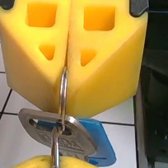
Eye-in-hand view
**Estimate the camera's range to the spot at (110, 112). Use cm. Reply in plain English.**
Maybe 50.3 centimeters.

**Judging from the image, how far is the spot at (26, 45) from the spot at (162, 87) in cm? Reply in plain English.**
I'd say 36.7 centimeters.

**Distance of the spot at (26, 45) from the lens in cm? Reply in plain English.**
Roughly 9.9 centimeters.

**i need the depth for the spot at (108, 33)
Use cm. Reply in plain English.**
Its depth is about 10.2 centimeters.

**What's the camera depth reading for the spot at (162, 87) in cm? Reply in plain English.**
I'd say 44.6 centimeters.

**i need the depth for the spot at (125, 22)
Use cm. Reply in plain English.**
I'd estimate 10.4 centimeters.

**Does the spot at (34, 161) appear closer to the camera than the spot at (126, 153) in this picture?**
yes

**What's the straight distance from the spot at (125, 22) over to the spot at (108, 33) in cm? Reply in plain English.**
Looks like 0.7 centimeters.

